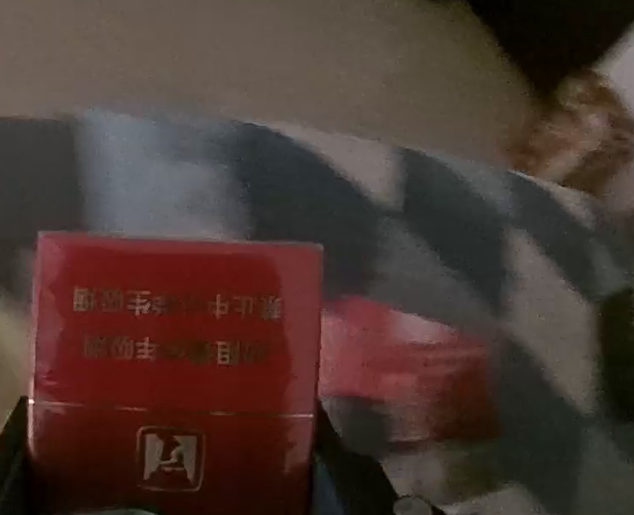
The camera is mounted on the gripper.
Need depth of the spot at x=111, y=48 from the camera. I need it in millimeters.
1004 mm
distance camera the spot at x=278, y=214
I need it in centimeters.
31.9 cm
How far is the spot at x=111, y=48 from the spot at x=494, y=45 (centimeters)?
175.6 cm
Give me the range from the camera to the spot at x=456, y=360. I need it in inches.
12.0 in
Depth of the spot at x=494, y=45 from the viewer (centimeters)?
213.2 cm
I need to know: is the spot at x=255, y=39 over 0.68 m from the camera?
yes
